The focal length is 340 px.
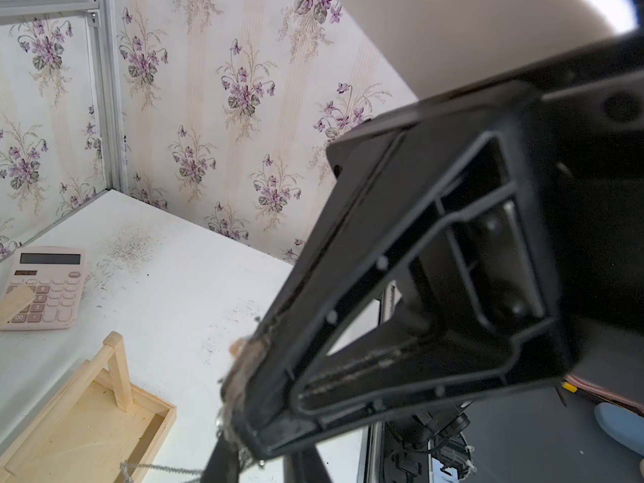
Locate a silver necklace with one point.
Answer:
(162, 469)

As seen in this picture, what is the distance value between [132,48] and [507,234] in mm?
818

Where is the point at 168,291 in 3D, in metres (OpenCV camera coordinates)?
(-0.298, 0.091, 0.610)

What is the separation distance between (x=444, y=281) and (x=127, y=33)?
813 millimetres

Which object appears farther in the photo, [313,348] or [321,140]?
[321,140]

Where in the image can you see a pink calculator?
(49, 287)

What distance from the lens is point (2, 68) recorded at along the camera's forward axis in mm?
477

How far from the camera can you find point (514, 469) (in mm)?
584

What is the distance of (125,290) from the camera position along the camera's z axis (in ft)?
1.901

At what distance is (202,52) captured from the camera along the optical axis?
0.642 meters

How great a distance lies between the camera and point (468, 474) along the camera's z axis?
547 millimetres

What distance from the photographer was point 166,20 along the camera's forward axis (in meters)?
0.621

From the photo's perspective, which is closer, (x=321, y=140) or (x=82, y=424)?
(x=82, y=424)

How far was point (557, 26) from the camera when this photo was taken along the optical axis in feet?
0.274

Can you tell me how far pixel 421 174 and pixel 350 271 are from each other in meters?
0.025

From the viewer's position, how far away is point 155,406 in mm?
433

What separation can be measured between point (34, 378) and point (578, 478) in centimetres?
85.4

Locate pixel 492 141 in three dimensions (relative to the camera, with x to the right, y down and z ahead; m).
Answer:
(0.033, -0.019, 0.074)

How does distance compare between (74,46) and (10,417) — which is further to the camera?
(74,46)
